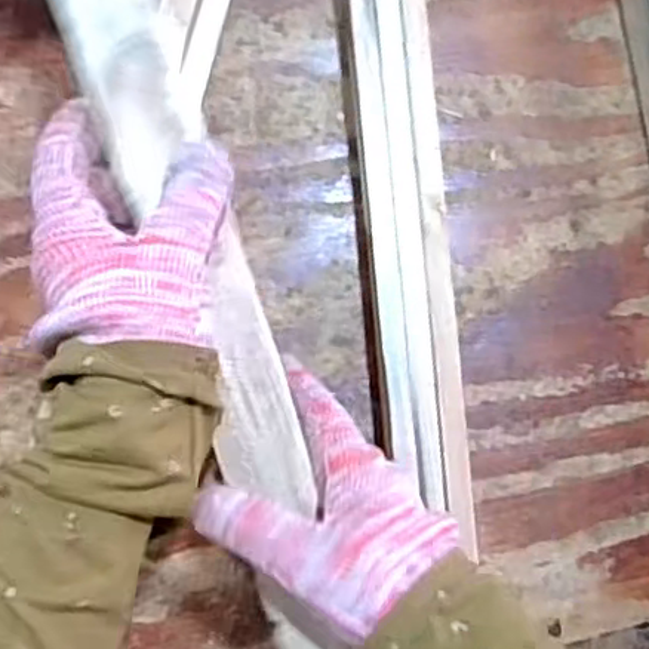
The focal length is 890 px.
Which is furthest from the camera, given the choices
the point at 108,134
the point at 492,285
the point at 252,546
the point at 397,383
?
the point at 492,285

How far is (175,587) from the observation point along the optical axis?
538 mm

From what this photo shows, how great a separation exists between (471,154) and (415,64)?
7.3cm

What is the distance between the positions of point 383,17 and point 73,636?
386 millimetres

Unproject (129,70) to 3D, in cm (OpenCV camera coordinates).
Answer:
(-8.3, -10.9, 39.7)

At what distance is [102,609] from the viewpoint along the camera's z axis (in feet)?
1.158

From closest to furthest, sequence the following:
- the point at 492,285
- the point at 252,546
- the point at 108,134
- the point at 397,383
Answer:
the point at 252,546 < the point at 108,134 < the point at 397,383 < the point at 492,285

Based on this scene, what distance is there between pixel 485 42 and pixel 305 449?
331 mm

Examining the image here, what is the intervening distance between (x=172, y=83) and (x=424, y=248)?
191mm

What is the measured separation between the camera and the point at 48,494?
343 millimetres

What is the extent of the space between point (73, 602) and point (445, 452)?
0.243m

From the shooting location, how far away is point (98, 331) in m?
0.355

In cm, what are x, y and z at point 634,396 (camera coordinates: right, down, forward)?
(20.3, 4.7, 56.7)

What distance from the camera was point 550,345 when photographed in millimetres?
570

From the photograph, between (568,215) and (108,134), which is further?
(568,215)

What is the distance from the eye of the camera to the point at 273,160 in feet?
1.872

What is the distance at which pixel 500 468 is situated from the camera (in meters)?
0.555

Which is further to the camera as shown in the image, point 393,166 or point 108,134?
point 393,166

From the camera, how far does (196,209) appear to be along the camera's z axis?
1.237 feet

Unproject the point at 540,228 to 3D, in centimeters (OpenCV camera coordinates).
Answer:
(14.1, -6.2, 57.5)

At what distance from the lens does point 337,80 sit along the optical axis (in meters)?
0.580

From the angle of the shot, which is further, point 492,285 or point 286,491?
point 492,285

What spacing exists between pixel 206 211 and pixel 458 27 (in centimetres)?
29.3
